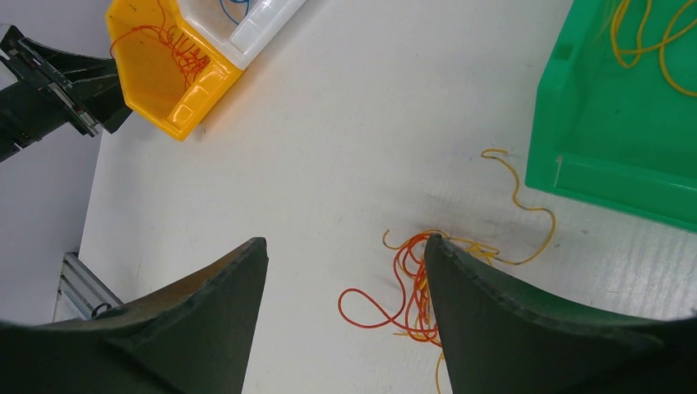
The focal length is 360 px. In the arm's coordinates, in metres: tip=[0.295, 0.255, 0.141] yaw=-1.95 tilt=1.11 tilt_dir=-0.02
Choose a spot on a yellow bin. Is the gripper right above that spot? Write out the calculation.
Yellow bin: at (177, 75)
Going straight down, the gripper lands at: (449, 241)
Error right in the picture ~ -0.318 m
Error up in the picture ~ 0.201 m
Picture right, in the arm's axes = (cos(yaw), sin(yaw)) = (cos(-1.95), sin(-1.95)) = (-0.370, -0.929)
Picture up, in the arm's axes = (-sin(yaw), cos(yaw)) = (0.929, -0.370)
Move = error right * picture right + error up * picture up = -0.318 * (-0.370, -0.929) + 0.201 * (0.929, -0.370) = (0.304, 0.221) m
New position = tip + move = (0.295, 0.255) + (0.304, 0.221) = (0.599, 0.476) m
Length of the move = sqrt(0.304**2 + 0.221**2) = 0.376 m
Lined up (within 0.02 m)? 0.376 >= 0.02, so no
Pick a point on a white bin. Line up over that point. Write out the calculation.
White bin: at (240, 40)
Going straight down, the gripper lands at: (449, 241)
Error right in the picture ~ -0.179 m
Error up in the picture ~ 0.190 m
Picture right, in the arm's axes = (cos(yaw), sin(yaw)) = (cos(-1.95), sin(-1.95)) = (-0.370, -0.929)
Picture up, in the arm's axes = (-sin(yaw), cos(yaw)) = (0.929, -0.370)
Move = error right * picture right + error up * picture up = -0.179 * (-0.370, -0.929) + 0.190 * (0.929, -0.370) = (0.243, 0.096) m
New position = tip + move = (0.295, 0.255) + (0.243, 0.096) = (0.538, 0.351) m
Length of the move = sqrt(0.243**2 + 0.096**2) = 0.261 m
Lined up to begin with (within 0.02 m)? 0.261 >= 0.02, so no
